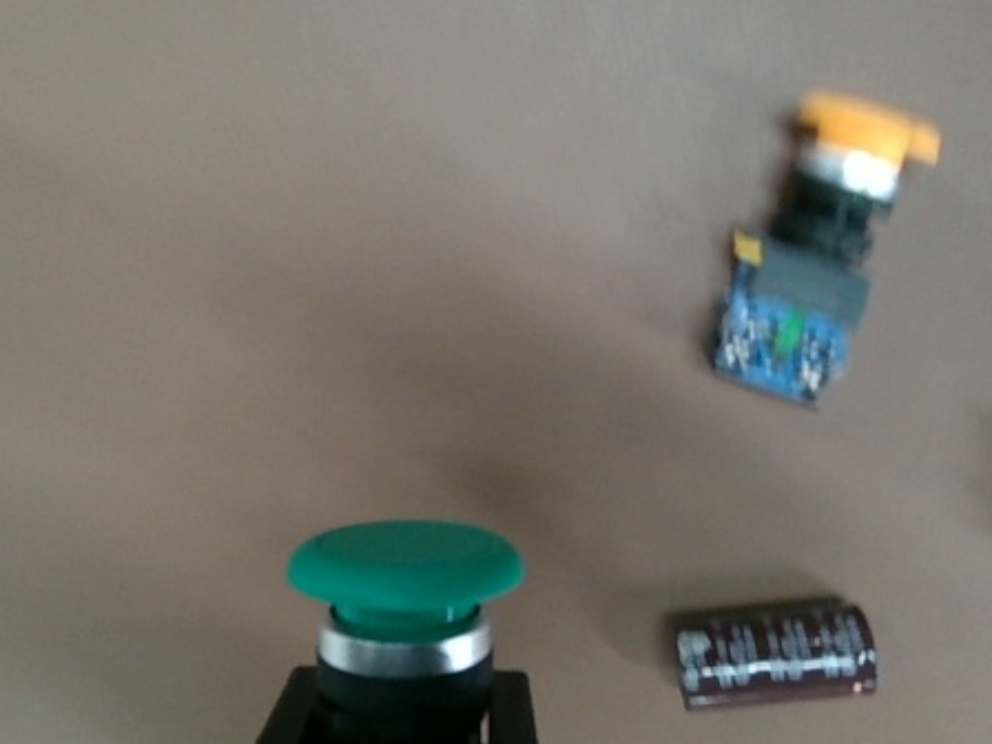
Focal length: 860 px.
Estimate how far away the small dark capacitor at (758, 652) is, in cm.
26.8
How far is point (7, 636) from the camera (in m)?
0.33
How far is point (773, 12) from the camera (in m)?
0.24
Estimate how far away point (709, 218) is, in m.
0.26
